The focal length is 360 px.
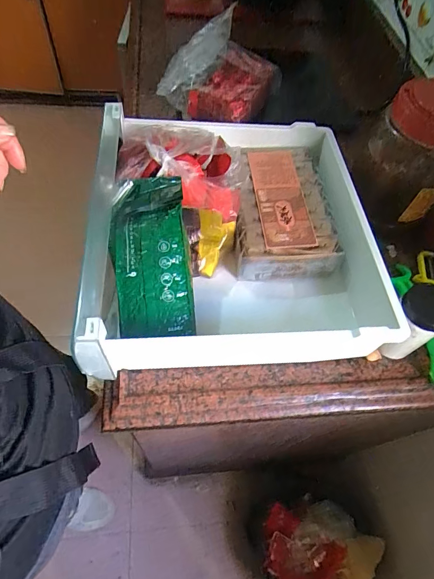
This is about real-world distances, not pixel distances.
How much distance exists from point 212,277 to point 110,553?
94.0 cm

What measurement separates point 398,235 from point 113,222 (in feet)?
1.505

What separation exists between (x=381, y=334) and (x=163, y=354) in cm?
24.4

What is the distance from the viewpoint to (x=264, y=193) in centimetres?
54.5

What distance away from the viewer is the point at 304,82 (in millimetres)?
1208

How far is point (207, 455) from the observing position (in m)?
1.126

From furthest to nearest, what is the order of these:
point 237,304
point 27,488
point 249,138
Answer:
1. point 249,138
2. point 237,304
3. point 27,488

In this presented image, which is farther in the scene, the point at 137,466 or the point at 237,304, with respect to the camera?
the point at 137,466

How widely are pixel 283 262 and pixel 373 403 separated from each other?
0.698ft

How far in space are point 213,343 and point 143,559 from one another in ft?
3.130

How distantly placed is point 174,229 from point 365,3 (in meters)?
1.048

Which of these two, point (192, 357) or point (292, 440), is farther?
point (292, 440)

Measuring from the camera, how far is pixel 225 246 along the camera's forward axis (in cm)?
52.2

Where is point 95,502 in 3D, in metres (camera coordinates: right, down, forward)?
(-0.344, 0.604, 1.035)

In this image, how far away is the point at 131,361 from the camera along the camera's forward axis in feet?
1.395

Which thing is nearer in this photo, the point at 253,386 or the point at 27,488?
the point at 27,488

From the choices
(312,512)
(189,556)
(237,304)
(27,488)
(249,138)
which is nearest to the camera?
(27,488)

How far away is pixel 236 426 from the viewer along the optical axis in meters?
1.135

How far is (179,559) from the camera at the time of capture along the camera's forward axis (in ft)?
3.362

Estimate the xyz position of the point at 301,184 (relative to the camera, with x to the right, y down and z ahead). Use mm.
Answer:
(129, -160, 558)

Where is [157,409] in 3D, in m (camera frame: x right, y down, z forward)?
(-0.069, 0.141, 0.428)

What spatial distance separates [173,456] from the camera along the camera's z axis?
1.122m

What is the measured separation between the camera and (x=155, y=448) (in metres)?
1.122
